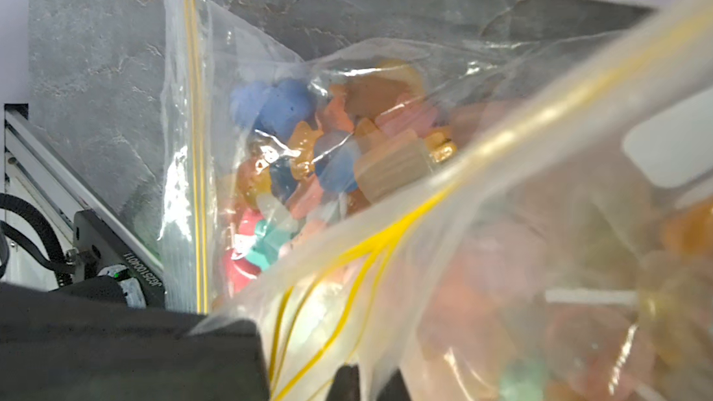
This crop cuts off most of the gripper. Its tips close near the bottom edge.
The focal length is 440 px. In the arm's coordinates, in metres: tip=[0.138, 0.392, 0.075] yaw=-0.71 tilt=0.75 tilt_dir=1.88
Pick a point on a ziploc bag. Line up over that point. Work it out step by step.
Ziploc bag: at (668, 295)
Going straight down, the gripper lands at: (483, 296)
Gap right in the image ≈ 0.050 m
Gap up in the image ≈ 0.020 m
Image right, in the arm's axes = (cos(yaw), sin(yaw)) = (cos(-0.71), sin(-0.71)) = (0.758, -0.652)
Image up, in the arm's axes = (-sin(yaw), cos(yaw)) = (0.652, 0.758)
Move = gap right * image right + gap up * image up = 0.050 * (0.758, -0.652) + 0.020 * (0.652, 0.758) = (0.051, -0.017) m
Target = tip + move = (0.138, 0.392) + (0.051, -0.017) = (0.189, 0.375) m
Distance to move = sqrt(0.051^2 + (-0.017)^2) = 0.054 m
Lined up to begin with (within 0.02 m)? 0.054 >= 0.02, so no
